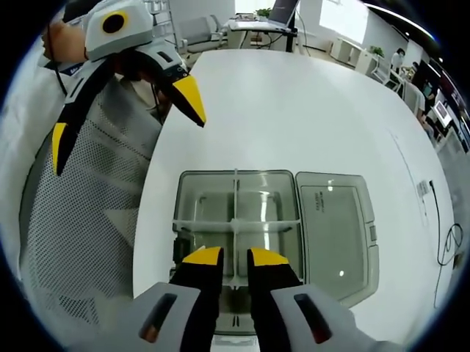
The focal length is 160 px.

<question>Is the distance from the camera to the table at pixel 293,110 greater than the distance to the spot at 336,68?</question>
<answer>No</answer>
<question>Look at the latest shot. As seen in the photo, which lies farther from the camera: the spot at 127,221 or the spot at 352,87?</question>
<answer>The spot at 352,87</answer>
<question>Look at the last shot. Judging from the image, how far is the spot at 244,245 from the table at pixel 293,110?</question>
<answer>Around 26.1 cm</answer>
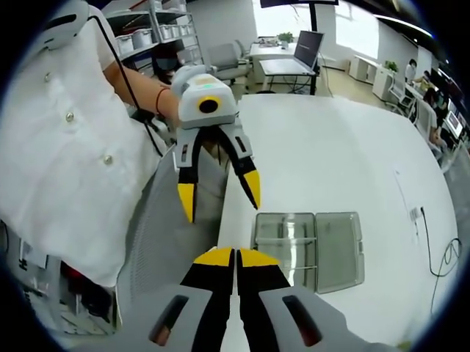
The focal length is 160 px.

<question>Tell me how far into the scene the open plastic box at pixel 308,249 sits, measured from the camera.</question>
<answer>Around 27.1 cm</answer>
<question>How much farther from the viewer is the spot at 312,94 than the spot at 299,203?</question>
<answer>Around 47.7 cm</answer>
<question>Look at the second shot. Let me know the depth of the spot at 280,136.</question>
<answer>Around 48.2 cm</answer>
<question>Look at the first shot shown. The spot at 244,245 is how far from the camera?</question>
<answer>Around 16.4 cm</answer>
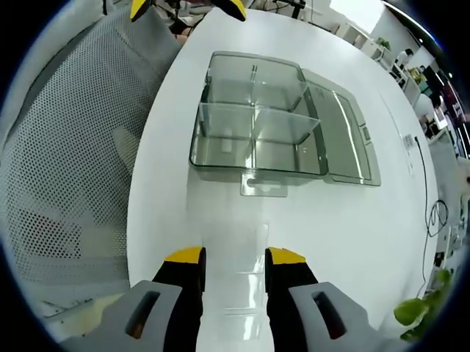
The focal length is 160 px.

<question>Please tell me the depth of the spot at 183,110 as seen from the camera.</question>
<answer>Around 17.7 cm</answer>
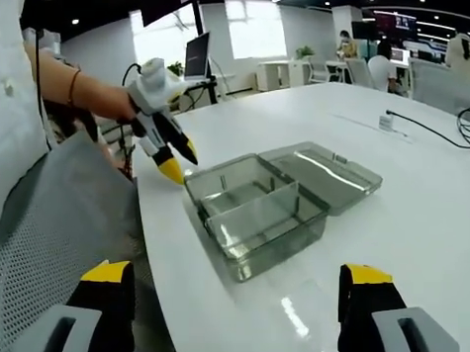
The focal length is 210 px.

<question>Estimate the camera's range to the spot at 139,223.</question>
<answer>Around 32.0 cm</answer>
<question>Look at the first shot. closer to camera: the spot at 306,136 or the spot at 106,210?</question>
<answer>The spot at 106,210</answer>
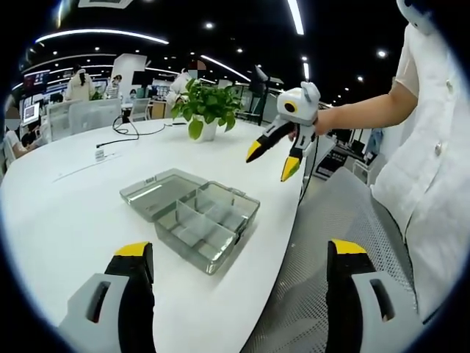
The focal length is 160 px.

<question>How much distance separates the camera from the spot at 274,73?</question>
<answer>Around 444.2 cm</answer>
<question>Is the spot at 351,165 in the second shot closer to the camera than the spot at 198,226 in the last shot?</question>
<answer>No</answer>
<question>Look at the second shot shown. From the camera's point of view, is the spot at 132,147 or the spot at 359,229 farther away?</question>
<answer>The spot at 359,229</answer>
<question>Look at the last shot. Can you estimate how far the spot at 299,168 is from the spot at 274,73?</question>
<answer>Around 523.5 cm</answer>
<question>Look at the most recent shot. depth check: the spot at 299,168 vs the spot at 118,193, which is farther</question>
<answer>The spot at 299,168</answer>
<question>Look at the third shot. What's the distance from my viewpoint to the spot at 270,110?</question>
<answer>Around 12.4 cm</answer>
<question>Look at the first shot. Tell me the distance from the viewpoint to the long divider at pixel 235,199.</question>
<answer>Around 17.9 cm</answer>
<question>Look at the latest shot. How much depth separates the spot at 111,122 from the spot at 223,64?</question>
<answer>Around 358.1 cm</answer>
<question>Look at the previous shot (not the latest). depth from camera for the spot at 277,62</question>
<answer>Around 434.0 cm</answer>
